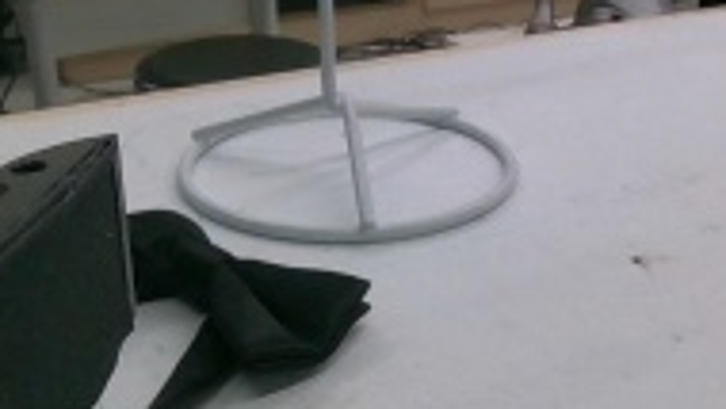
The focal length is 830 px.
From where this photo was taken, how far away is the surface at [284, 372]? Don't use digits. nine inches
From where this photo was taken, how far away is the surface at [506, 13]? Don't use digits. one hundred thirty-three inches
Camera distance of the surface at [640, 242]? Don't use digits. eleven inches
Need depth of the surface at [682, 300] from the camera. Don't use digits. ten inches
